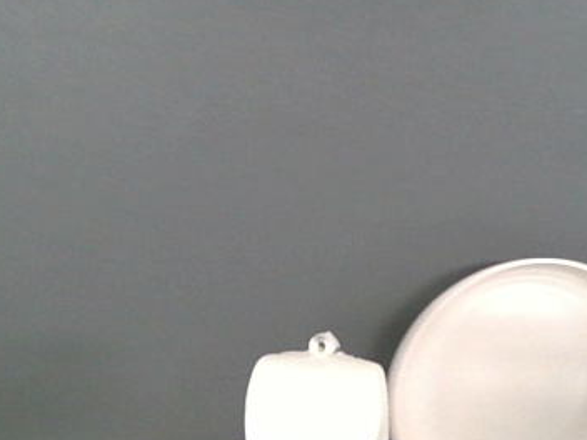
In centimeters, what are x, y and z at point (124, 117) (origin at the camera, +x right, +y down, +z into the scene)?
(-10.4, -6.3, 41.7)

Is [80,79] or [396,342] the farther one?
[396,342]

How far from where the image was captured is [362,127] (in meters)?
0.42

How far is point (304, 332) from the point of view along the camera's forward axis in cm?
43.9

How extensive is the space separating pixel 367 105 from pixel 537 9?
12.5cm

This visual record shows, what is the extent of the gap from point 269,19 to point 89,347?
243 millimetres

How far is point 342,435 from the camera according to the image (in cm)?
13.9

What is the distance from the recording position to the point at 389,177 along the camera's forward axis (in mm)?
423

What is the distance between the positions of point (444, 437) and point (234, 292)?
178 mm

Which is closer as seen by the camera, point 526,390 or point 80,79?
point 80,79

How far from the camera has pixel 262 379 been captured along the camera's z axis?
0.483 ft

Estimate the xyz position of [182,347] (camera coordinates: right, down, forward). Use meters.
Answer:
(-0.074, 0.086, 0.440)

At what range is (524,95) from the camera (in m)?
0.42

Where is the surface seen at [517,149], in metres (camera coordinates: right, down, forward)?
(0.149, -0.047, 0.421)

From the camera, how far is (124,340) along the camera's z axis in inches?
17.28

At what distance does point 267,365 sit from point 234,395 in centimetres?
31.0

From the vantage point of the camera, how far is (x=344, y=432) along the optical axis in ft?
0.46

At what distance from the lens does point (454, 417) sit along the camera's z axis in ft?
1.44

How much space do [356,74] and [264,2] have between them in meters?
0.07

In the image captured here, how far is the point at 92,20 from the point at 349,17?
0.15 meters
